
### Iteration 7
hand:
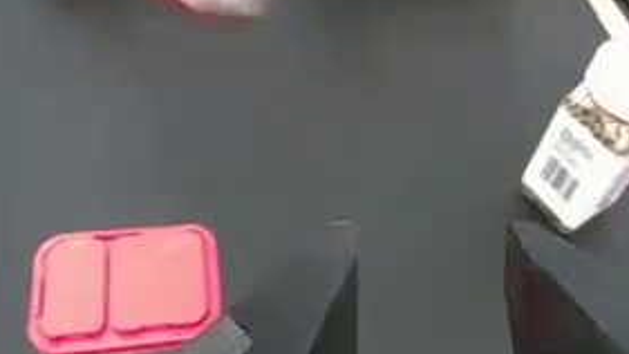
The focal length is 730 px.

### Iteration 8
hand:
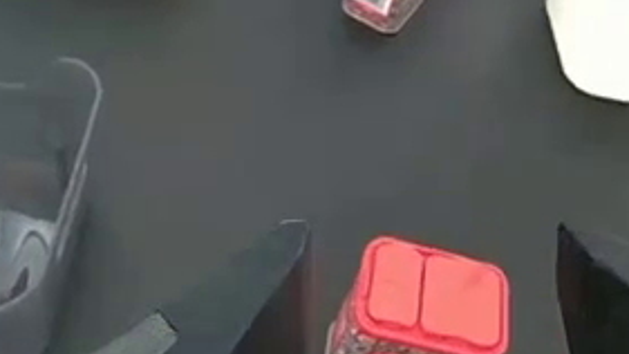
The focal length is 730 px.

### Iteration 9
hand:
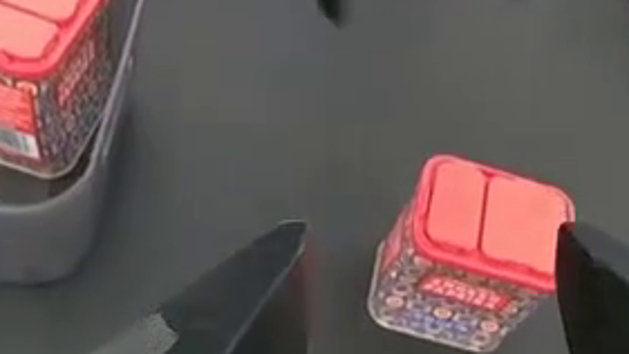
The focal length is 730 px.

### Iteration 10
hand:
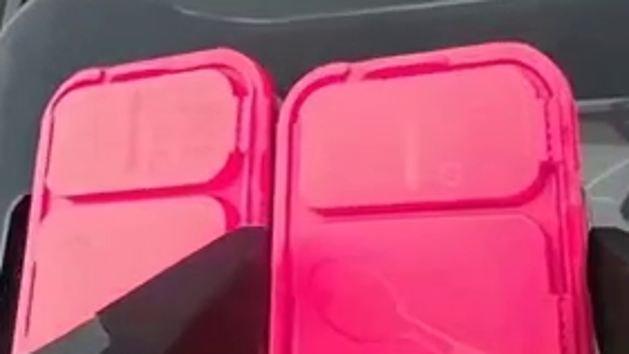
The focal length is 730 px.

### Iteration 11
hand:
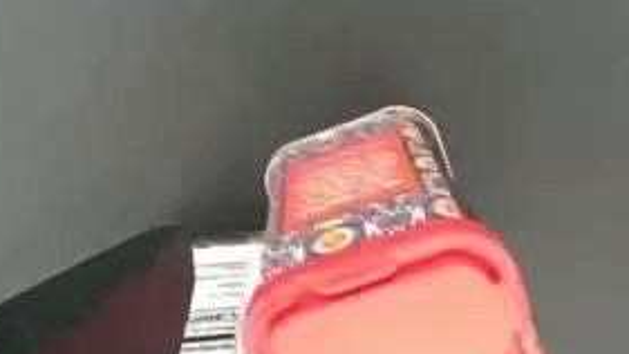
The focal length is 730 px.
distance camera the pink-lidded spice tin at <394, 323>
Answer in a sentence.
The depth of the pink-lidded spice tin at <394, 323> is 12.1 centimeters.

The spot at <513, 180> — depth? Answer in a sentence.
The camera sees the spot at <513, 180> at a depth of 19.8 centimeters.

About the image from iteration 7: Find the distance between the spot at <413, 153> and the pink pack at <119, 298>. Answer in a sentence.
The distance of the spot at <413, 153> from the pink pack at <119, 298> is about 21.2 centimeters.

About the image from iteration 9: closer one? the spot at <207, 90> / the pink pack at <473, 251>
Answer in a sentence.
In the depth comparison of the spot at <207, 90> and the pink pack at <473, 251>, the closer one is the pink pack at <473, 251>.

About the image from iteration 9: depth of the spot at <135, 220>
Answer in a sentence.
The range from the camera to the spot at <135, 220> is 35.0 centimeters.

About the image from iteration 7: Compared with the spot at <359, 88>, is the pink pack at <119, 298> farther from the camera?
no

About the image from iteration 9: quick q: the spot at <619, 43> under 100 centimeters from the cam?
yes

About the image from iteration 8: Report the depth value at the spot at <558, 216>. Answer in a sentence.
The picture puts the spot at <558, 216> at a depth of 45.9 centimeters.

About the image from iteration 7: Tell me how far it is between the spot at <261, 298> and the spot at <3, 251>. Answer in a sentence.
The actual distance between the spot at <261, 298> and the spot at <3, 251> is close to 32.3 centimeters.

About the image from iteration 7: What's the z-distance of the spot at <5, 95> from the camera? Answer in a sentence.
The camera is separated from the spot at <5, 95> by 42.6 centimeters.

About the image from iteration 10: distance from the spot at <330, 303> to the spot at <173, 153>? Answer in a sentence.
From the spot at <330, 303> to the spot at <173, 153> it is 3.7 centimeters.

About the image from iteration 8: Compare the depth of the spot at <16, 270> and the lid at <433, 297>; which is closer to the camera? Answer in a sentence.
Checking the spot at <16, 270> against the lid at <433, 297>, the one with less depth is the lid at <433, 297>.

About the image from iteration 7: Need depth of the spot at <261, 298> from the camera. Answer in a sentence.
The spot at <261, 298> lies at roughly 8.2 centimeters from the camera.

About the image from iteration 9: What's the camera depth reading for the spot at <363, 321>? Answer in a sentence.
The distance from the camera to the spot at <363, 321> is 34.3 centimeters.

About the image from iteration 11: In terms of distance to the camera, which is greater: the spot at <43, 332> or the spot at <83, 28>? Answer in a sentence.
Depth comparison of the spot at <43, 332> and the spot at <83, 28>: the farther is the spot at <83, 28>.

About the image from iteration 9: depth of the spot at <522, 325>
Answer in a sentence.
Looking through the camera, the spot at <522, 325> is about 35.5 centimeters away.

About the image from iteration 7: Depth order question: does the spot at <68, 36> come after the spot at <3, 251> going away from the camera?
yes

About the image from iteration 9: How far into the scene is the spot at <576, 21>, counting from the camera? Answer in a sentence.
The distance between the lens and the spot at <576, 21> is 48.1 centimeters.

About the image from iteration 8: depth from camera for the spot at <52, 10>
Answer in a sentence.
From the lens, the spot at <52, 10> is about 48.9 centimeters away.

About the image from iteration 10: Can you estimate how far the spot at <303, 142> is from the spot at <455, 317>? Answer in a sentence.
The spot at <455, 317> and the spot at <303, 142> are 3.6 centimeters apart.

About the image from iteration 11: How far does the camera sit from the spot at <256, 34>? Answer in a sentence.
In camera coordinates, the spot at <256, 34> has a depth of 18.3 centimeters.

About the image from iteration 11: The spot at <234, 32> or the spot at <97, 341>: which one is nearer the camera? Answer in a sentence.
Comparing the spot at <234, 32> and the spot at <97, 341>, the smaller distance from the camera belongs to the spot at <97, 341>.

